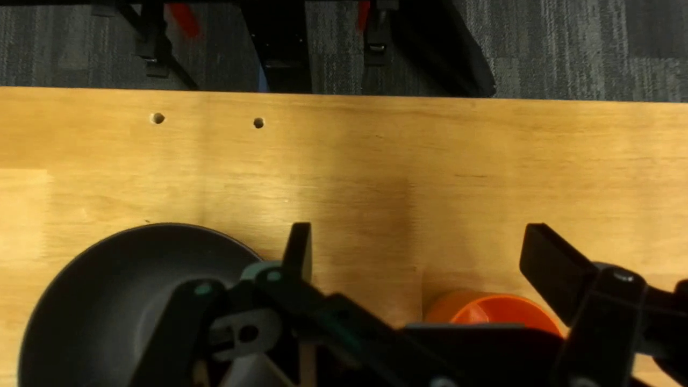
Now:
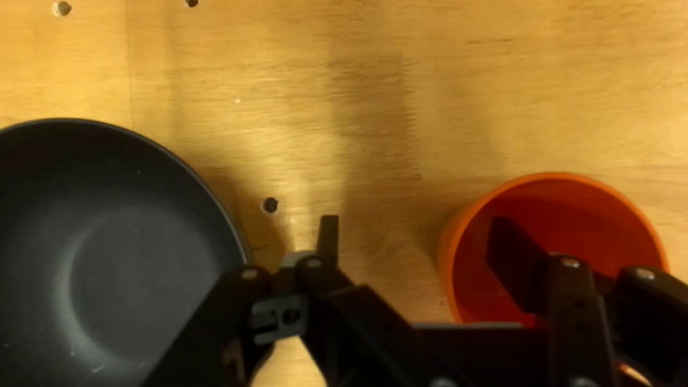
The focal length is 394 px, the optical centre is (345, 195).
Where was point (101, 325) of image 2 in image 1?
hidden
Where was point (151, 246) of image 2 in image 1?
hidden
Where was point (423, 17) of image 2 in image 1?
[426, 154]
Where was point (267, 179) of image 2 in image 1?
hidden
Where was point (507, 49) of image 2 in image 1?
[482, 182]
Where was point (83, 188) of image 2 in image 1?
[167, 261]
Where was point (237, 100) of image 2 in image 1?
[286, 200]
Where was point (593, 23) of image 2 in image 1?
[540, 171]
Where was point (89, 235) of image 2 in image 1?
[162, 295]
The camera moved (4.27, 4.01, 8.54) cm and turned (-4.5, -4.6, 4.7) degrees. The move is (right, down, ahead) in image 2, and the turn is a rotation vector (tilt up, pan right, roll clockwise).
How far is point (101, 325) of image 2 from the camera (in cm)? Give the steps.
Same point in image 1: hidden, so can't triangulate
Depth by eye ~ 24.1 cm
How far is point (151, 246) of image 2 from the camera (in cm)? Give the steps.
Same point in image 1: hidden, so can't triangulate
Depth by eye ~ 24.0 cm
